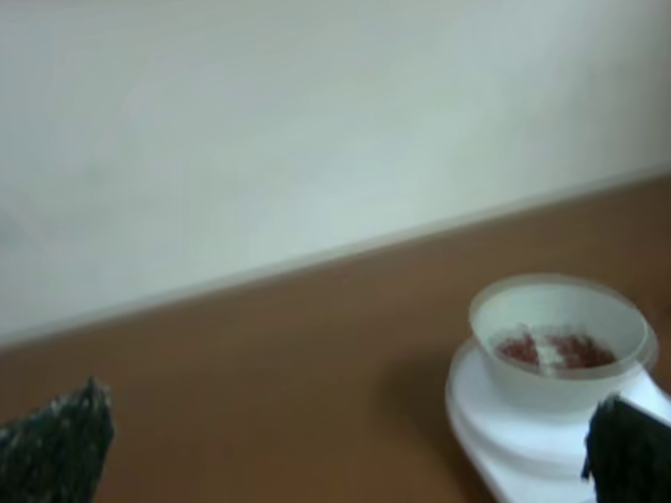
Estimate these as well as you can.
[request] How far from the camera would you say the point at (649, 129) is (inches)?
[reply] 31.9 in
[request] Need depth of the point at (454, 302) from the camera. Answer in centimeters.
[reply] 56.6 cm
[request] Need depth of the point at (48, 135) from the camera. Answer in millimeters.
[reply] 554 mm
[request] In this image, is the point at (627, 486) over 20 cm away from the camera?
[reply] no
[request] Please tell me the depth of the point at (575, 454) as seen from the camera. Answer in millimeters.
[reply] 323 mm
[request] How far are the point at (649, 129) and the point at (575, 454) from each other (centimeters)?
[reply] 68.9 cm
